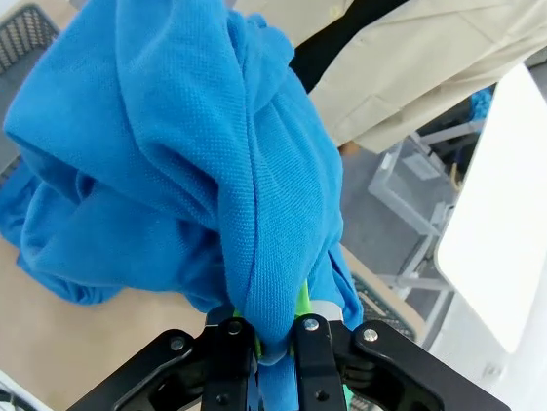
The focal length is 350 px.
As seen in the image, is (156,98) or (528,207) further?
(528,207)

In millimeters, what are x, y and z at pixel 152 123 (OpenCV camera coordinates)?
(-32, -22, 89)

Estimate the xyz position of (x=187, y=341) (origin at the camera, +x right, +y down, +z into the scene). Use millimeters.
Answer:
(-26, 41, 101)

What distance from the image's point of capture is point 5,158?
490mm

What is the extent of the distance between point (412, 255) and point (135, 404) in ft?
6.910

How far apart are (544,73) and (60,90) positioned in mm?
3846

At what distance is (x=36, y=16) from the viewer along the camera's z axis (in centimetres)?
44.2

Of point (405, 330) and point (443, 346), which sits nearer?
point (405, 330)

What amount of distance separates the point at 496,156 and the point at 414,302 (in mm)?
1180

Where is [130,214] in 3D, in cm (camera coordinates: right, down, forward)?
(-4.6, 0.3, 10.8)

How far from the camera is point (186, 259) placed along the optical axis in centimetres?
12.0

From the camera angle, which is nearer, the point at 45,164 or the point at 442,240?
the point at 45,164

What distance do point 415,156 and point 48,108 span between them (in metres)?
2.103

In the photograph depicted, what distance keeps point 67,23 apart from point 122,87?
67.2cm

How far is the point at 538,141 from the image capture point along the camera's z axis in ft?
4.003

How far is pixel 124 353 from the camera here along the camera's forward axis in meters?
0.537

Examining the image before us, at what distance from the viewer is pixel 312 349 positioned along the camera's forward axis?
0.096 meters

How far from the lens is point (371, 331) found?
0.102 meters

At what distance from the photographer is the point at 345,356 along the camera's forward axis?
9.9 cm

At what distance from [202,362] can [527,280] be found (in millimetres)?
1345

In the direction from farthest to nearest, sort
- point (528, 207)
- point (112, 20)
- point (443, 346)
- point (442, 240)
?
1. point (443, 346)
2. point (528, 207)
3. point (442, 240)
4. point (112, 20)

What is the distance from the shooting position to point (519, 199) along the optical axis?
1073 millimetres

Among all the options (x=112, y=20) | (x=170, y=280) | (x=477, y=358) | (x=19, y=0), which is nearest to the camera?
(x=112, y=20)
